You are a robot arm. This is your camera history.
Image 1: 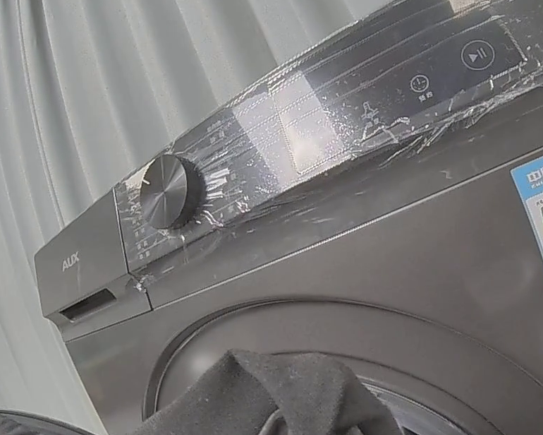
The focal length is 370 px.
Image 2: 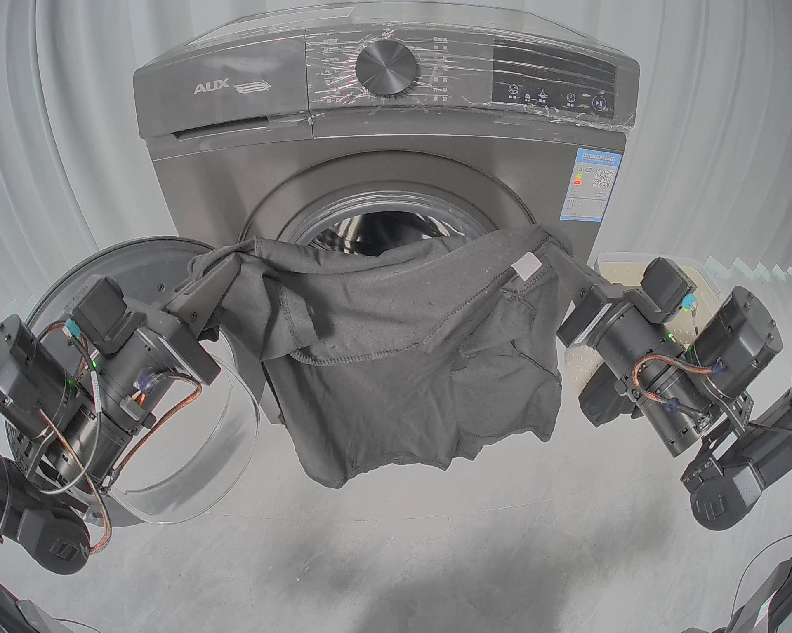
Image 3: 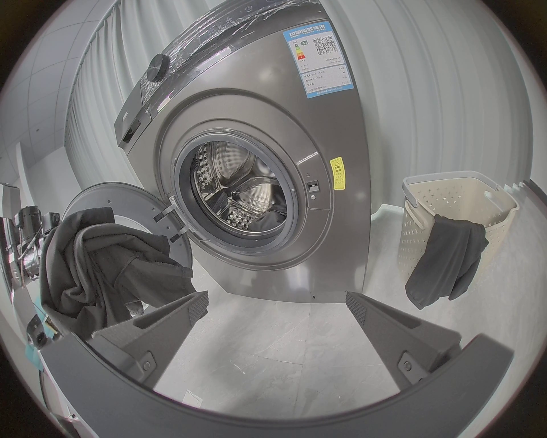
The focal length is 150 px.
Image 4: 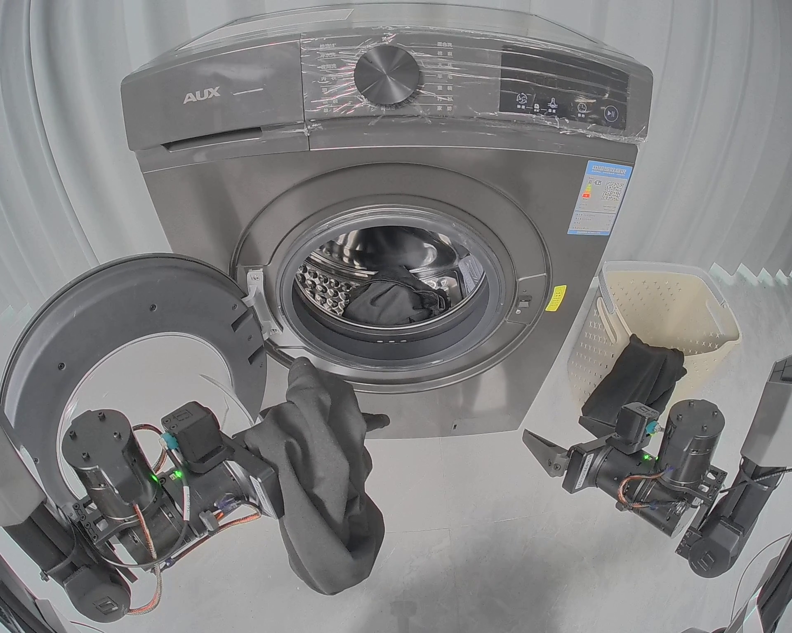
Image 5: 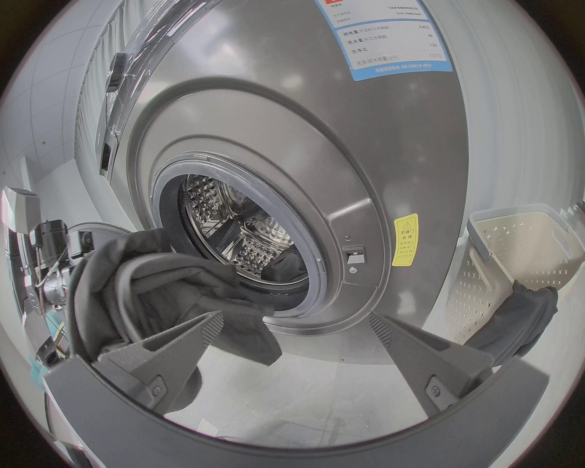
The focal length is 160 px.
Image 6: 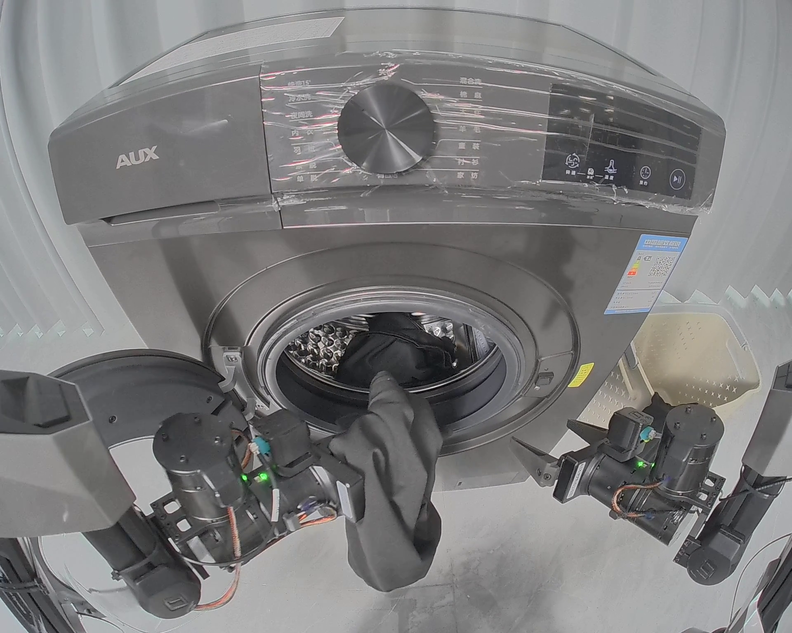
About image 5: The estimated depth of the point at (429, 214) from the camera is 10 centimetres.
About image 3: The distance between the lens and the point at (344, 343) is 36 centimetres.
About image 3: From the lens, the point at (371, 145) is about 58 centimetres away.
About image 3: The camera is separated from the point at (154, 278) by 20 centimetres.
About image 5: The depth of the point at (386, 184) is 10 centimetres.
